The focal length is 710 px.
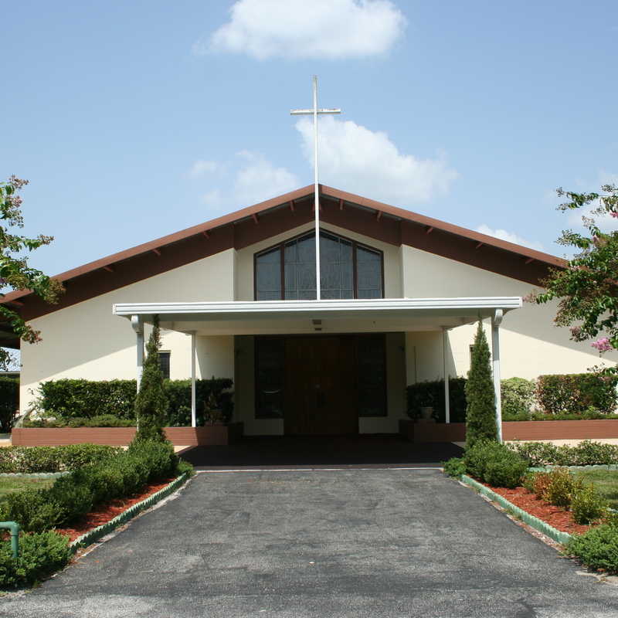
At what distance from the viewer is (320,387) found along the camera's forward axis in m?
19.8

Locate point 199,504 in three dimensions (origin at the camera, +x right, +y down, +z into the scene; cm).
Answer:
(-149, 266, 976)

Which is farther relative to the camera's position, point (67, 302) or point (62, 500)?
point (67, 302)

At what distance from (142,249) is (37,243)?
33.8 ft

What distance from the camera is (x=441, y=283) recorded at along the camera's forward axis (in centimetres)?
1883

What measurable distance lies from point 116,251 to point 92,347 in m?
2.63

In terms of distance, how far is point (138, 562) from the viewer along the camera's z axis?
680cm

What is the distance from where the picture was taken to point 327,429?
19.7 m

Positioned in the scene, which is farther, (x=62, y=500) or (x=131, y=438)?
(x=131, y=438)

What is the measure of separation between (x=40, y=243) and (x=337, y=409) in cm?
1284

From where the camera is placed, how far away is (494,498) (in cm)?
977

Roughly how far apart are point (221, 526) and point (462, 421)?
10.2 m

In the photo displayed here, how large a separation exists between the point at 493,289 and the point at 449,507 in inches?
405

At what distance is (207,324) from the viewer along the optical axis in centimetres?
1509

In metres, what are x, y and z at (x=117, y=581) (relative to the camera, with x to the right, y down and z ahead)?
(-1.66, 2.36, 6.19)

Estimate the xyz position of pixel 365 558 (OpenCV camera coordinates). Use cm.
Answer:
(54, 239, 684)

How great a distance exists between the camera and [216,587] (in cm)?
597

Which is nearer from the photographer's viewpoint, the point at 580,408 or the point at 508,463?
the point at 508,463

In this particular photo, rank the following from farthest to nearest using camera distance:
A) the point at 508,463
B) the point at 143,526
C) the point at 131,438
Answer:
the point at 131,438 > the point at 508,463 > the point at 143,526

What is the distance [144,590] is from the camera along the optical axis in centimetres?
592

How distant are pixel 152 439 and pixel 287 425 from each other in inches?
313

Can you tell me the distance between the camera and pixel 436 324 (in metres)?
16.5

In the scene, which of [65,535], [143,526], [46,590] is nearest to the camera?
[46,590]
